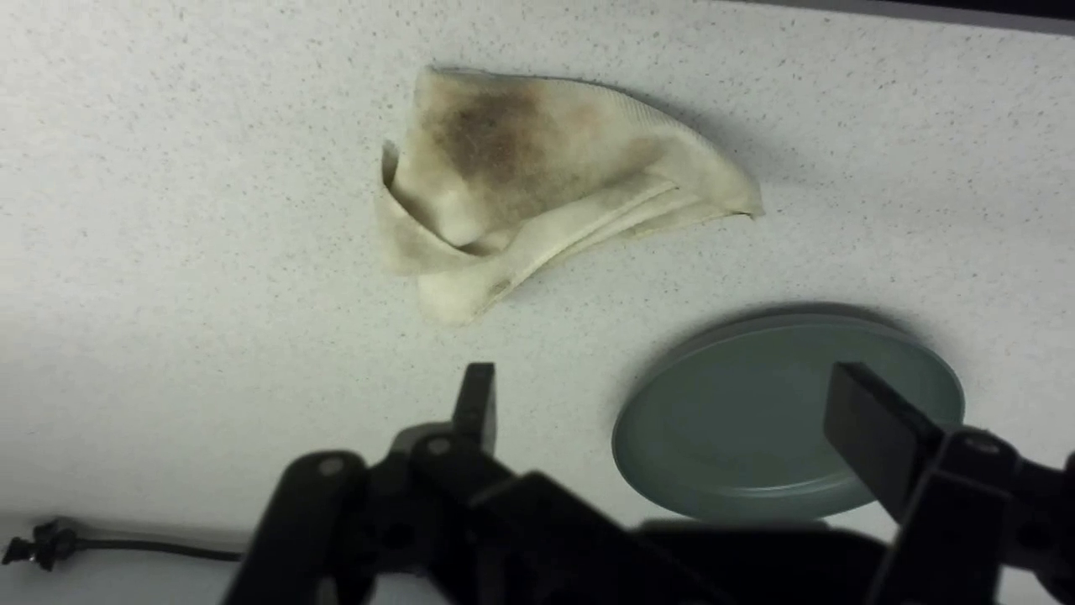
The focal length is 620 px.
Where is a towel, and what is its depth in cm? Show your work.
Pixel: (537, 160)
Opposite edges: (378, 220), (666, 114)
Size in pixels = sqrt((666 - 378)**2 + (220 - 114)**2) = 307 px
Physical size ~ 16.9 cm
Distance = focal length * physical size / size in pixels = 620 * 16.9 / 307 = 34.1 cm
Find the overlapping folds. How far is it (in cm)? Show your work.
Pixel: (579, 220)
Opposite edges: (378, 220), (666, 114)
Size in pixels = sqrt((666 - 378)**2 + (220 - 114)**2) = 307 px
Physical size ~ 16.9 cm
Distance = focal length * physical size / size in pixels = 620 * 16.9 / 307 = 34.1 cm
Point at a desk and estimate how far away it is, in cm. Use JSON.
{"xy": [211, 336], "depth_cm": 47.3}
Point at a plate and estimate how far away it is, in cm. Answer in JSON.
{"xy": [739, 420], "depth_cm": 49.0}
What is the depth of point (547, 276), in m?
0.413
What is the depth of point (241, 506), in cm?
65.3
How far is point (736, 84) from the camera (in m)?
0.319
